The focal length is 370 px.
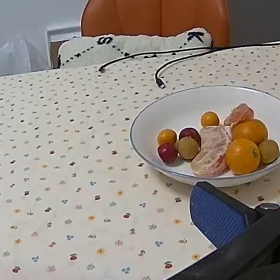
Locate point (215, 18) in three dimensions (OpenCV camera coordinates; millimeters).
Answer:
(210, -319, 940)

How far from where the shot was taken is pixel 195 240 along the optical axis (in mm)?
334

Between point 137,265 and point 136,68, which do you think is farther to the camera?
point 136,68

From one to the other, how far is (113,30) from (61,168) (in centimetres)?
74.9

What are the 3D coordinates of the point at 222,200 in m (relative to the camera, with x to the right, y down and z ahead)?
(0.028, 0.020, 0.119)

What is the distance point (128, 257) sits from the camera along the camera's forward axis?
12.86 inches

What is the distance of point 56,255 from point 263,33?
6.104 ft

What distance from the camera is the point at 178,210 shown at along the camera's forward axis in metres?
0.371

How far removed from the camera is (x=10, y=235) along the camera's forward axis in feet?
1.182

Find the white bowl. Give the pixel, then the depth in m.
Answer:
(159, 115), 0.486 m

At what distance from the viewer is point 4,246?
0.346m

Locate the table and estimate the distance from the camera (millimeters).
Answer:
(51, 164), 464 millimeters

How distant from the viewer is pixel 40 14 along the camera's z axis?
73.52 inches

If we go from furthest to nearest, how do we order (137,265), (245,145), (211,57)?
(211,57) > (245,145) > (137,265)

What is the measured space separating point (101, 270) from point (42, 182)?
160mm

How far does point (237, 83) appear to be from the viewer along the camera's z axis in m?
0.596

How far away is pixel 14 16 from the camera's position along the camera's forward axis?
187.6cm

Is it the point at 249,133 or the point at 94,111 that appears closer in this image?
the point at 249,133

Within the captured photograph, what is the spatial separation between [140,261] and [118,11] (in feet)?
3.040
